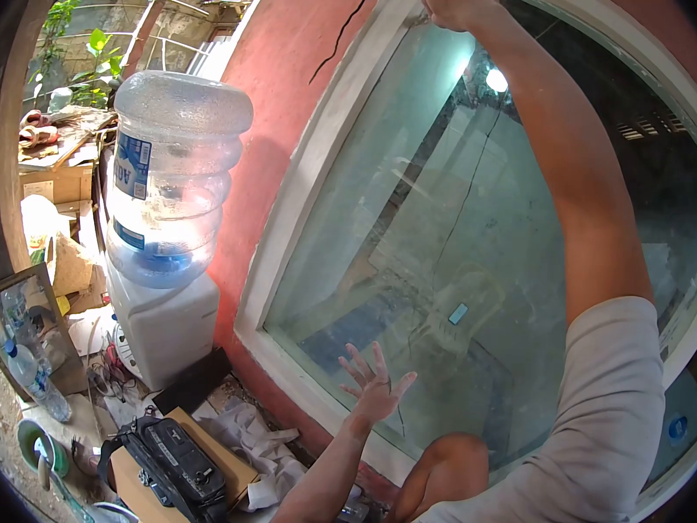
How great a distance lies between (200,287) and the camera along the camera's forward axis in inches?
21.28

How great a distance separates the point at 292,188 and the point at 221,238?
0.922ft

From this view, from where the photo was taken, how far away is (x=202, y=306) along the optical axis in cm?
54.1

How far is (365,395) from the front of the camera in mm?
485

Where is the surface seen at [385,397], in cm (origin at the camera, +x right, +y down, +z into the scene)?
(6.8, 25.7, 45.4)

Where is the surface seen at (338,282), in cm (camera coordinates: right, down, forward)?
(-7.1, 14.0, 183.3)

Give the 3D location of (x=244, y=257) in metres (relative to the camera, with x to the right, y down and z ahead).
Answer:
(-0.247, -0.008, 0.600)

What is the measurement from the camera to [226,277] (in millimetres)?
659

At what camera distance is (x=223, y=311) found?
71.1 centimetres

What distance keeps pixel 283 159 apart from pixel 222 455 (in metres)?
0.664

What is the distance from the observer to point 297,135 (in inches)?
18.24

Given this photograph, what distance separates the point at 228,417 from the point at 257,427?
0.324ft

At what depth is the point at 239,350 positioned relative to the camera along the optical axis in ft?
2.304

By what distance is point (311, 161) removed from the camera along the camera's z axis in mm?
469

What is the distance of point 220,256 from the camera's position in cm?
66.6

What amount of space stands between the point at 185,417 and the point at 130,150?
0.579 metres

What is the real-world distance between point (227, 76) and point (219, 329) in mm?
737
